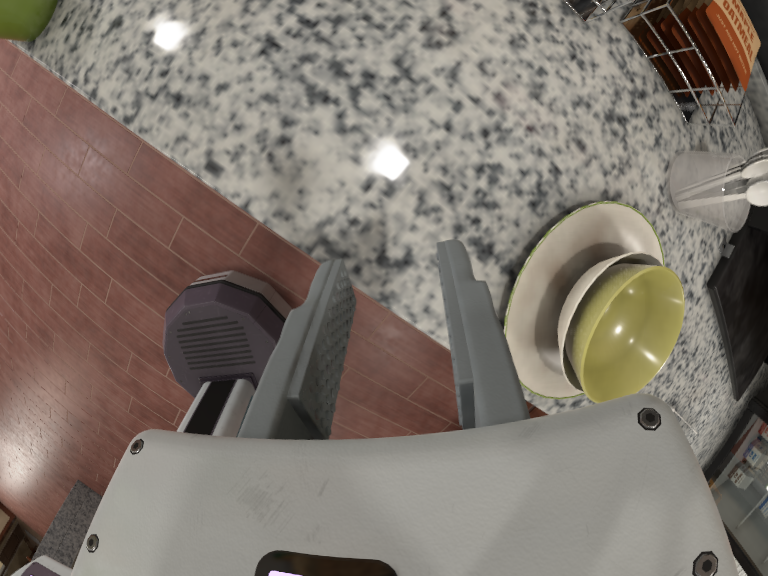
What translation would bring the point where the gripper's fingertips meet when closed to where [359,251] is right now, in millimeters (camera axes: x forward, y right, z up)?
(130, -25, 18)

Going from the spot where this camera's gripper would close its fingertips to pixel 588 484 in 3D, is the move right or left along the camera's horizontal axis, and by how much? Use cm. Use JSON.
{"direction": "right", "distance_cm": 2.1}

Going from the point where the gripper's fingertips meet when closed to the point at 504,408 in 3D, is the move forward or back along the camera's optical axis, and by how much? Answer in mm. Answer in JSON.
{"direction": "back", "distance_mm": 87}

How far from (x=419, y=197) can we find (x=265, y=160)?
12.9 cm

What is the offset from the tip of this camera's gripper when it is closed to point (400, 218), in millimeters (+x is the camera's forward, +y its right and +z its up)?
(123, 9, 44)

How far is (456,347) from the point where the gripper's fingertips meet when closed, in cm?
7.4

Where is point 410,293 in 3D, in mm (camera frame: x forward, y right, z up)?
(293, 23, -5)

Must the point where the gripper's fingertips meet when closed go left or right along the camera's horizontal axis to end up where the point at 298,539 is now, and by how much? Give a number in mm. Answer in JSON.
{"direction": "left", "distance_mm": 16}

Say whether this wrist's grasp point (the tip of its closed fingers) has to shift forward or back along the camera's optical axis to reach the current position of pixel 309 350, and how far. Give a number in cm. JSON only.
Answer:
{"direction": "back", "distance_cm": 5.7}

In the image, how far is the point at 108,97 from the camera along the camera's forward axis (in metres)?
0.198

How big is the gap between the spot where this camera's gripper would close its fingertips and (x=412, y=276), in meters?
0.143

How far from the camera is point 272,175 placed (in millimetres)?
247

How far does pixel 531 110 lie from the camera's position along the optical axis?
0.799 ft

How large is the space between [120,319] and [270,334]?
878mm

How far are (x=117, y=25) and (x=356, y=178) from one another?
298 millimetres

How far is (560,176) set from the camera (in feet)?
0.873

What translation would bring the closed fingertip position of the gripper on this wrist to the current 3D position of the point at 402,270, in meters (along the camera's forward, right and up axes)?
(0.139, 0.011, 0.002)

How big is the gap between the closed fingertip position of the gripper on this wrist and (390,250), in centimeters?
13.3

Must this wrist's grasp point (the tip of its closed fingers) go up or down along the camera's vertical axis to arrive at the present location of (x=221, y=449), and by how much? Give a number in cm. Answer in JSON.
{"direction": "down", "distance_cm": 4.1}

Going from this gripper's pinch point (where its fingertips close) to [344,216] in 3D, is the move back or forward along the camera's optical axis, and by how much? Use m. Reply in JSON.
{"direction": "forward", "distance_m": 0.119}
